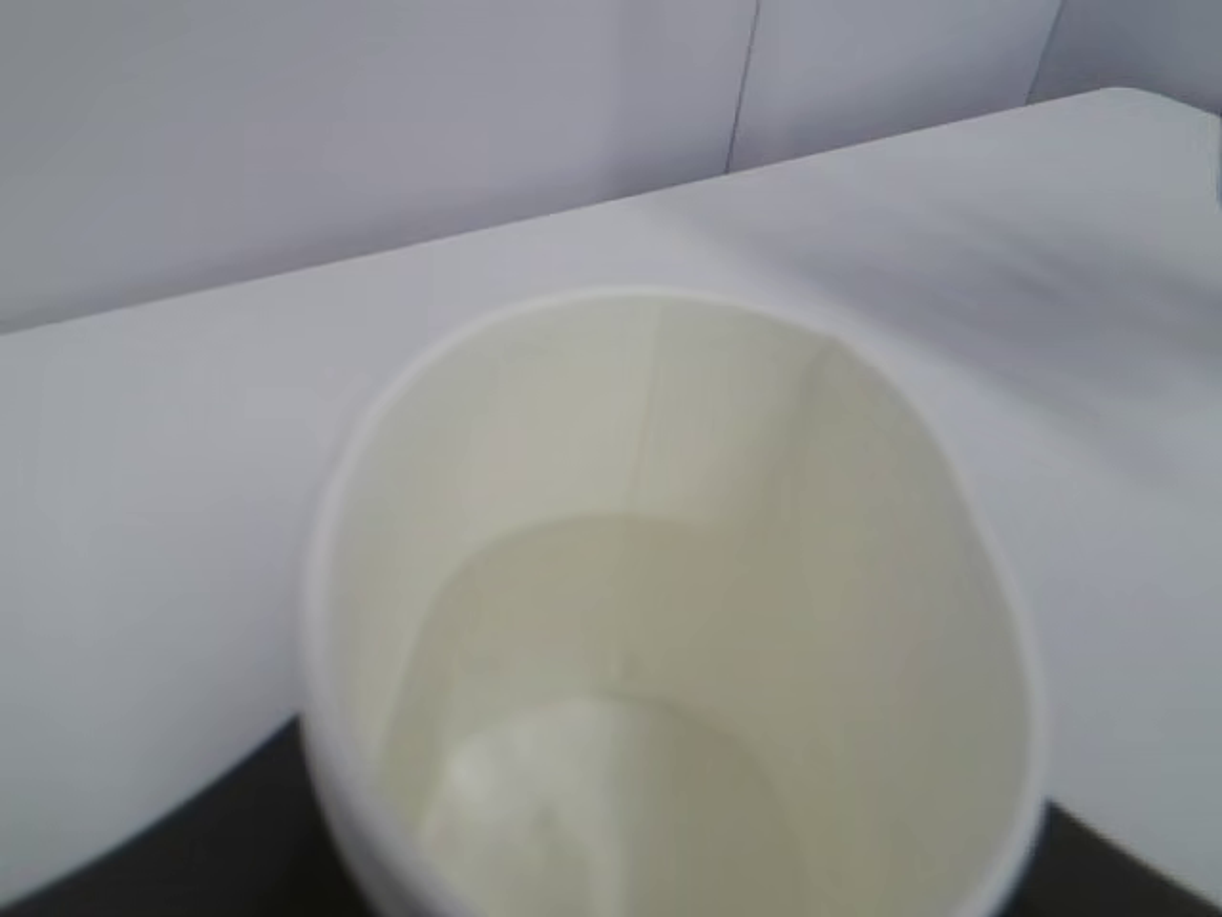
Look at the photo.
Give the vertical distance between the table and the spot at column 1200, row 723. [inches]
Its height is 0.0 inches.

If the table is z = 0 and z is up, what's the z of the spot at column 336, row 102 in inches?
Its height is 2.0 inches.

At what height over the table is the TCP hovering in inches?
The tips are 2.3 inches up.

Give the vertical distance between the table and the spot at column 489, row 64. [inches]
Its height is 2.2 inches.

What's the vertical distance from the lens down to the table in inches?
It's 6.1 inches up.

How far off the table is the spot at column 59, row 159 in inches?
It's 1.7 inches up.

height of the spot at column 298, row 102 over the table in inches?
Its height is 2.0 inches.

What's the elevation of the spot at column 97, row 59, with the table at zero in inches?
It's 2.7 inches up.

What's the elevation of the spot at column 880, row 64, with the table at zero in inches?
Its height is 1.4 inches.

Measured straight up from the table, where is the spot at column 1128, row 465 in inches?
It's 0.0 inches up.

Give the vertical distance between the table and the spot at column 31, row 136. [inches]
It's 2.0 inches up.

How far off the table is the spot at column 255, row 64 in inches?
It's 2.5 inches up.

